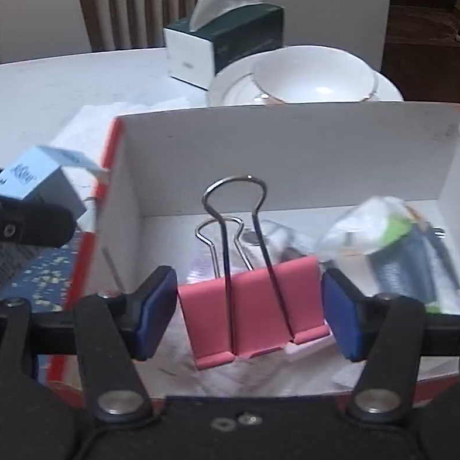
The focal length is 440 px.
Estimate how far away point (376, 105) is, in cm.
32.1
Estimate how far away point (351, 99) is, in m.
0.401
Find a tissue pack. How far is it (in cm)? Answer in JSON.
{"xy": [249, 29], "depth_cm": 53.6}
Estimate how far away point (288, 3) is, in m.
1.241
